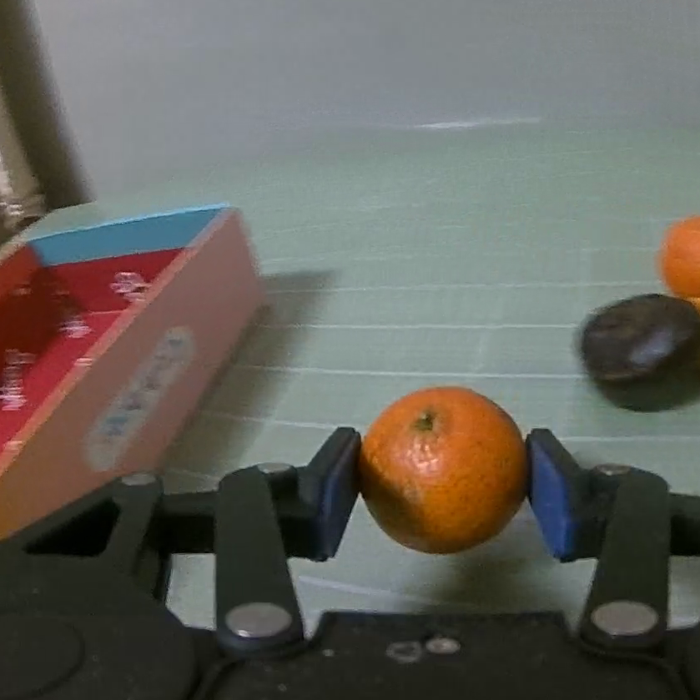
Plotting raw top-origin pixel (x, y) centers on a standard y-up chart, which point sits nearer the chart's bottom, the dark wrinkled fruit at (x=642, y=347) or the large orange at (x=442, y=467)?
the dark wrinkled fruit
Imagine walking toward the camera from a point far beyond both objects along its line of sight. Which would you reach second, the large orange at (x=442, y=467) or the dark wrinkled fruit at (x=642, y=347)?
the large orange
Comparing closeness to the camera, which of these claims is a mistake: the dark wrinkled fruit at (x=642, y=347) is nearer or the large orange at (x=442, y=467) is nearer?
the dark wrinkled fruit is nearer
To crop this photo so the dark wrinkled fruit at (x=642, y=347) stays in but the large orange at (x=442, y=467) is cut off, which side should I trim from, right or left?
left
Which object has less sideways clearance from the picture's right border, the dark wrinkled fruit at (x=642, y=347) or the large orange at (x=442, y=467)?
the dark wrinkled fruit
